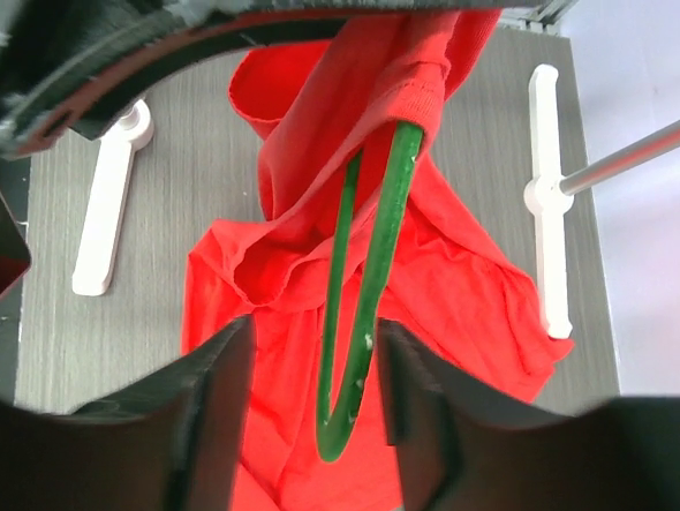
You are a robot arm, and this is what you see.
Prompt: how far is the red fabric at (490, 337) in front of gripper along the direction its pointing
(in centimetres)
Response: ~21.2 centimetres

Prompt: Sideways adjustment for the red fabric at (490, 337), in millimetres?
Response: Right by 202 millimetres

